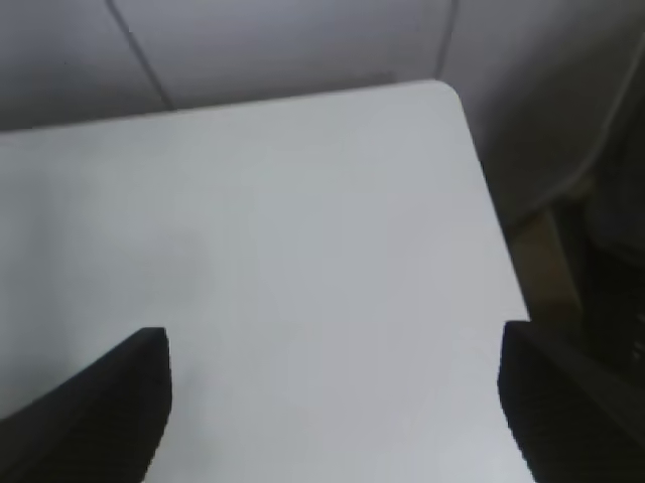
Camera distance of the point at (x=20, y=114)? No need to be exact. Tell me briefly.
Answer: It's roughly 61 cm from the lens.
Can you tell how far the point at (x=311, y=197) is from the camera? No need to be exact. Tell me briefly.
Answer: The point at (x=311, y=197) sits about 52 cm away.
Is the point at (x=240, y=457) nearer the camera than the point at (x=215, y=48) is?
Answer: Yes
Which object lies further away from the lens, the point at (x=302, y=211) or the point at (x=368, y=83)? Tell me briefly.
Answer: The more distant is the point at (x=368, y=83).
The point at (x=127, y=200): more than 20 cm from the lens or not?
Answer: Yes
